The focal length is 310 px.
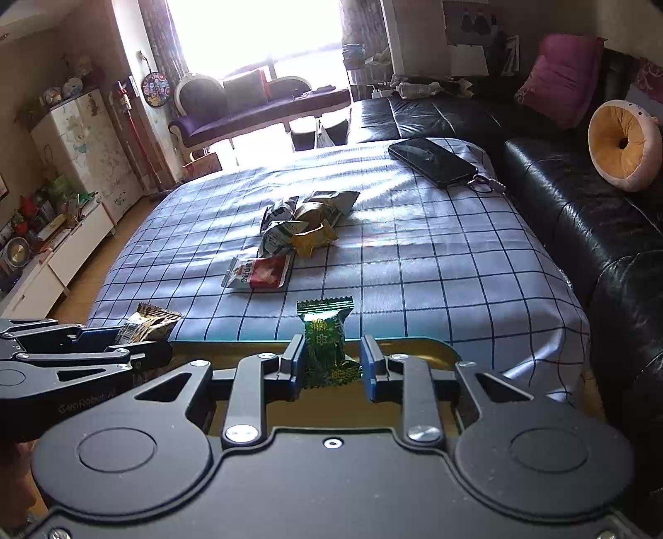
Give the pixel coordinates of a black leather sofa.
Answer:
(600,216)

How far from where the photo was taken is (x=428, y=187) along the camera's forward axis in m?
0.426

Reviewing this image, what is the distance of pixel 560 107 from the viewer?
1.137 m

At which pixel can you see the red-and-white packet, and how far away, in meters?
(259,272), 0.350 meters

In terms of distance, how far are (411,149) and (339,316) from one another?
1.459 feet

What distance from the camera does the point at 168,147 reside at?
7.965 ft

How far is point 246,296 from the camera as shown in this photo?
13.33 inches

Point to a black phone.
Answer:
(431, 161)

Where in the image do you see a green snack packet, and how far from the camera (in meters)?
[327,335], 0.136 meters

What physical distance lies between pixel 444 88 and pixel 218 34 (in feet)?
7.679

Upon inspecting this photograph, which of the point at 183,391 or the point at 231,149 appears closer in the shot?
the point at 183,391

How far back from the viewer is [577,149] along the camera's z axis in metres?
0.930

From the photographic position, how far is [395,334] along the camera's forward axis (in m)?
0.270

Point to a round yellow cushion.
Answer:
[624,144]

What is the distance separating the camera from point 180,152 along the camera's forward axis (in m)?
2.575

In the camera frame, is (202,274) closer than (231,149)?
Yes

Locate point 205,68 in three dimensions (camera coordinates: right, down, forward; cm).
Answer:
(-135.0, -211.4, 252.0)

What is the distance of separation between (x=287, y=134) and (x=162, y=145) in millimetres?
1272

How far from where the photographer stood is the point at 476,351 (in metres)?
0.251

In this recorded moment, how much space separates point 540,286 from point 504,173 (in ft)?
3.634

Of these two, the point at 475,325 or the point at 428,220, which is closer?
the point at 475,325

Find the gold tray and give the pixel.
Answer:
(414, 345)

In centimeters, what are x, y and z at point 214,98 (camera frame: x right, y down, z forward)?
(-117.3, -167.9, 251.3)
